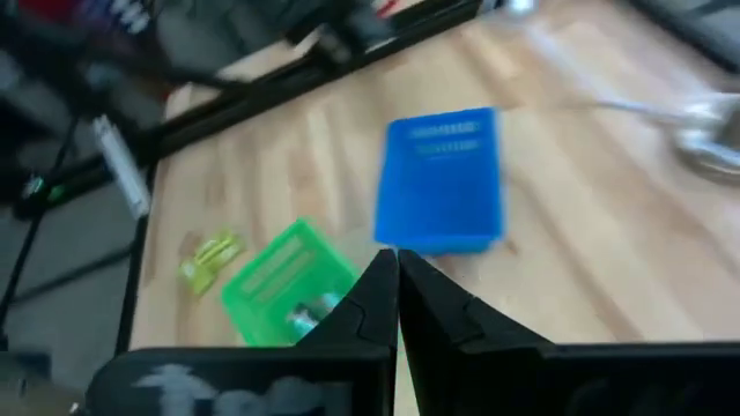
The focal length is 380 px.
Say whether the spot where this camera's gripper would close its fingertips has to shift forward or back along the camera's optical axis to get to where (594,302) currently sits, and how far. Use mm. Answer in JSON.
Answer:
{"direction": "forward", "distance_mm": 202}

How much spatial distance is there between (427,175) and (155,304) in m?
0.371

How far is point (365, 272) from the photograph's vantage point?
88mm

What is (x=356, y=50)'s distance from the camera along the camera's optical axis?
1.232ft

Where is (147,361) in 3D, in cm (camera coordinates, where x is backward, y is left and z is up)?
(-3.3, 1.9, -1.3)

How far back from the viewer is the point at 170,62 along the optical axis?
0.547 m

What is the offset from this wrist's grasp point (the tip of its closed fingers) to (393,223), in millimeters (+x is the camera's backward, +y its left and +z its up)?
(-263, -14, 4)

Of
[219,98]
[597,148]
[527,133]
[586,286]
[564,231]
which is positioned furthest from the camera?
[219,98]

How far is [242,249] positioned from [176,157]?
265mm

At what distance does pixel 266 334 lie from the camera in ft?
1.225

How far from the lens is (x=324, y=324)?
6.5 centimetres

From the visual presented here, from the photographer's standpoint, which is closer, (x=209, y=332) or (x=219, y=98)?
(x=209, y=332)

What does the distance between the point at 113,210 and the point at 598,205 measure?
0.736 metres

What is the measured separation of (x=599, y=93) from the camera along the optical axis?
0.420 meters

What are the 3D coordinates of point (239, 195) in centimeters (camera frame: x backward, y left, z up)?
(-52.5, 18.0, 1.9)

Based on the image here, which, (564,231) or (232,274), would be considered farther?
(232,274)

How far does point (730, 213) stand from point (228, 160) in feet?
1.935

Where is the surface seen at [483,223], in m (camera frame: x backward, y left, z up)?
(-0.379, -0.116, -0.014)

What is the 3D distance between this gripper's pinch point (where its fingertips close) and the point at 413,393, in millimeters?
254

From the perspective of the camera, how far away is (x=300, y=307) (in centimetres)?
35.6

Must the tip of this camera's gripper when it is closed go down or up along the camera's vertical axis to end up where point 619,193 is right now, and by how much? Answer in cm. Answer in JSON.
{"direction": "up", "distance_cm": 3.4}

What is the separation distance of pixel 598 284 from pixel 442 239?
0.138 m

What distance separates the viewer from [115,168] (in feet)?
1.884

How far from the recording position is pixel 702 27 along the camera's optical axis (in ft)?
1.346

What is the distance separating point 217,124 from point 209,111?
0.117 ft

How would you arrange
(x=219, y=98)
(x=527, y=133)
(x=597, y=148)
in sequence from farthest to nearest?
(x=219, y=98)
(x=527, y=133)
(x=597, y=148)

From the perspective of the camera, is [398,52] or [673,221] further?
[398,52]
